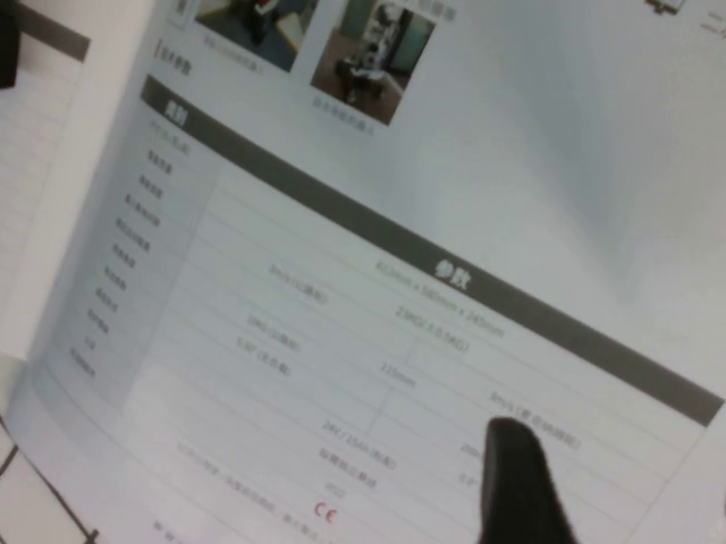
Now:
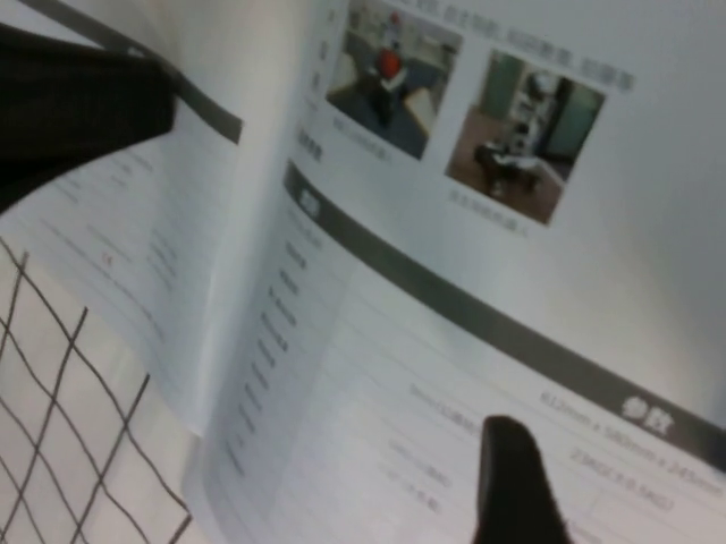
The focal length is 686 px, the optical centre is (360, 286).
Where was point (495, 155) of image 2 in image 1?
[351, 69]
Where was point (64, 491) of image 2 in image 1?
out of view
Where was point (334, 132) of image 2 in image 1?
[209, 48]
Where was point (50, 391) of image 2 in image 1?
out of view
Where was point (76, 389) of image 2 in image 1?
out of view
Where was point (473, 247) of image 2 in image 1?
[330, 145]
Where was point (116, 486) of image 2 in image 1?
out of view
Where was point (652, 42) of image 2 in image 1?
out of view
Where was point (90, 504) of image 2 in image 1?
out of view
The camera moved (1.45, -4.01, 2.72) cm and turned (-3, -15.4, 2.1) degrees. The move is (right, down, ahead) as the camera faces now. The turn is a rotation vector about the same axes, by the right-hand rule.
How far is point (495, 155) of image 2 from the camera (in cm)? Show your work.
Same point in image 1: (351, 69)
Lens distortion: small
Corrected for the turn = (351, 69) rotated by (3, 15.4, -2.1) degrees = (532, 18)
Shift in y = 18 - 155 = -137 px
Pixels from centre = 18 - 286 = -268 px
Depth = (focal length * move down - pixels from centre * move ahead) / shift = (686 * (-4.01) - (-268) * 2.72) / (-137) = (-2750.86 - (-728.96)) / (-137) = -2021.9 / (-137) = 14.8 cm
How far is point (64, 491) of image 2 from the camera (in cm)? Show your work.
Same point in image 1: out of view, so can't triangulate
Depth by eye ~ 33.3 cm
